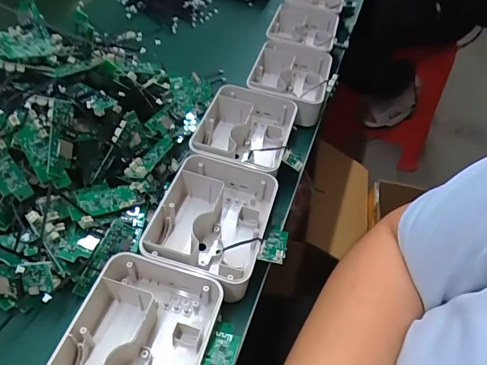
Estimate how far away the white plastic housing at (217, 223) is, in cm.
37.3
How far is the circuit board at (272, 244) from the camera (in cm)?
35.9
